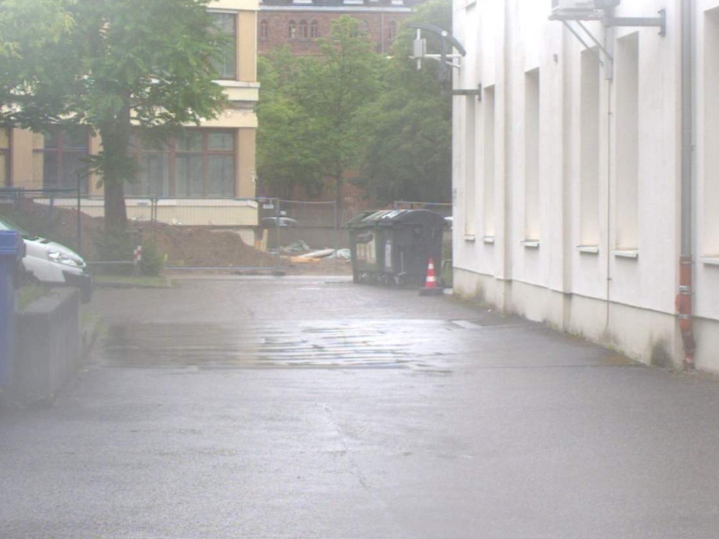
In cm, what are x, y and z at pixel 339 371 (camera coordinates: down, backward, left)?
(100, -2206, 20)

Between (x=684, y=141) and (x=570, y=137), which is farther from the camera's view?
(x=570, y=137)

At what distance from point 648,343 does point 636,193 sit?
171cm

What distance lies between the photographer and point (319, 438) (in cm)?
1518

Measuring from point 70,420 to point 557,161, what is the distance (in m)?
14.9

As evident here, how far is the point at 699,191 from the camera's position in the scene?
21151 millimetres

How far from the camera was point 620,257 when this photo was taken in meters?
24.6

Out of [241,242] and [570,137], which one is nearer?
[570,137]

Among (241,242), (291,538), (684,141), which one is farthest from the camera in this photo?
(241,242)

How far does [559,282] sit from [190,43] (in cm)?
1844

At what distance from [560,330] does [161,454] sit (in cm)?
1359

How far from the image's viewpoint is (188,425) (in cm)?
1567

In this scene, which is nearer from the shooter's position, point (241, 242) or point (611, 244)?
point (611, 244)

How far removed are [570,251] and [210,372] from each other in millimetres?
7128

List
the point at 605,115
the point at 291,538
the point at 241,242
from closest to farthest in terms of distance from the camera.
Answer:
1. the point at 291,538
2. the point at 605,115
3. the point at 241,242

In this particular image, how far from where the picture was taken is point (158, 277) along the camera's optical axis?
4102cm

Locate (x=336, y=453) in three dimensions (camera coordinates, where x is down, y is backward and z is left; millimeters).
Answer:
(1173, -14352, 147)

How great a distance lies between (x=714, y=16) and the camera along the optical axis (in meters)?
20.9

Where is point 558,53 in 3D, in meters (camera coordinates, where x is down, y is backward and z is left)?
(-2.77, -28.84, -2.57)

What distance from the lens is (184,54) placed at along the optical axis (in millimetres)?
45533

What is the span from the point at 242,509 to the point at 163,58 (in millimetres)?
35129

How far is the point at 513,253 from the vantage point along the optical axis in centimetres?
3263

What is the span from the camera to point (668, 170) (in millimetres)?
22354
